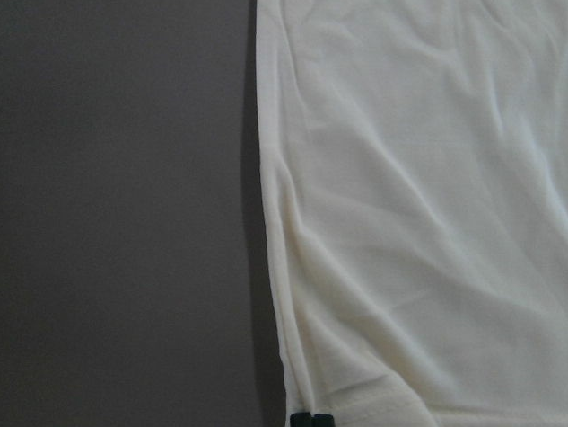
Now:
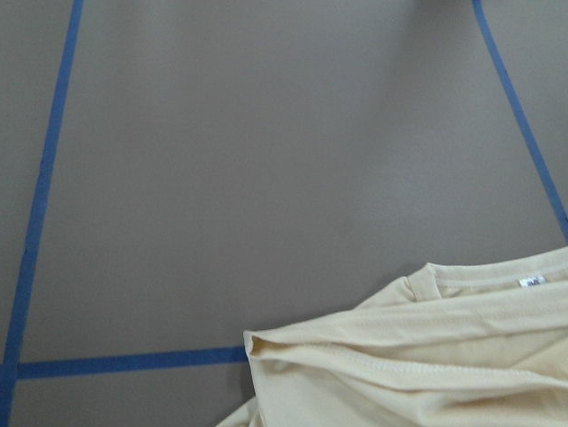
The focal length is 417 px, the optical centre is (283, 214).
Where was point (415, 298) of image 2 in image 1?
out of view
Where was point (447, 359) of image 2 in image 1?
out of view
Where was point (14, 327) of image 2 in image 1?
out of view
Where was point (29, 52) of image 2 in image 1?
out of view
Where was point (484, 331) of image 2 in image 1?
out of view
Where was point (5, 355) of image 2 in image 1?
out of view
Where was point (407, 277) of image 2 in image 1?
out of view
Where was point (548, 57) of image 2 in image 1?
out of view
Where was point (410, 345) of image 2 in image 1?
out of view
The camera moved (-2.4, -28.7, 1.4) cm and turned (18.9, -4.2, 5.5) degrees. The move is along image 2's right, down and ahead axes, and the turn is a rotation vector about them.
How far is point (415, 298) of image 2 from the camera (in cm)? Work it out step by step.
In image 1: out of view, so can't triangulate
Depth by eye ~ 28.7 cm
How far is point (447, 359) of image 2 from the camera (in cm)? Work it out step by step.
In image 1: out of view, so can't triangulate
Depth by eye ~ 27.5 cm
